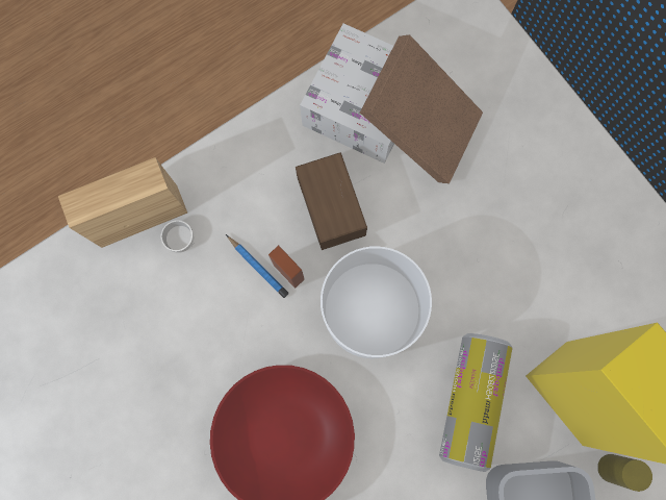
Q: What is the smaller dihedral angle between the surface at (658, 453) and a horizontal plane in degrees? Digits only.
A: 90
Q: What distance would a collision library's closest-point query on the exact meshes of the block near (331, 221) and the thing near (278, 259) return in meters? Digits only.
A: 0.036
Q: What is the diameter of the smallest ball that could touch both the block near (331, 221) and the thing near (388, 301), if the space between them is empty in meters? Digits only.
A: 0.027
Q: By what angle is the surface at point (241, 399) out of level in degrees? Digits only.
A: 43
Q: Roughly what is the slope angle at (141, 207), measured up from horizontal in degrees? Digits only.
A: 90
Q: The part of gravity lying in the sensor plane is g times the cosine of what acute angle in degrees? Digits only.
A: 79
